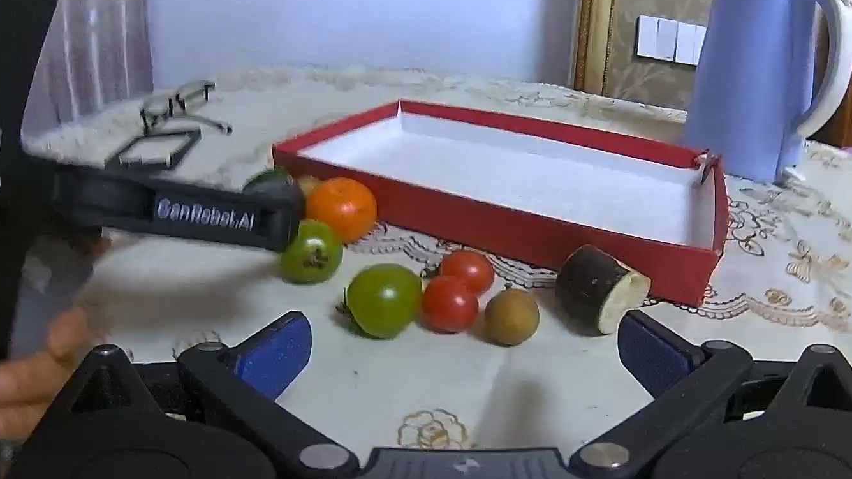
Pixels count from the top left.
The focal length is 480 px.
Measure the straight-line distance from the blue kettle located at 752,111 to the small red tomato located at 447,302. (in cm) Roughly is fine. Write numbers in words.
Answer: Thirty-nine centimetres
Set the gripper width for the small red tomato located at 447,302: how wide is it? (in cm) Roughly is fine. Write numbers in words.
Answer: Three centimetres
Give the depth of the blue kettle located at 752,111 relative to the camera. (in cm) Roughly is fine. Write numbers in words.
Answer: Forty-two centimetres
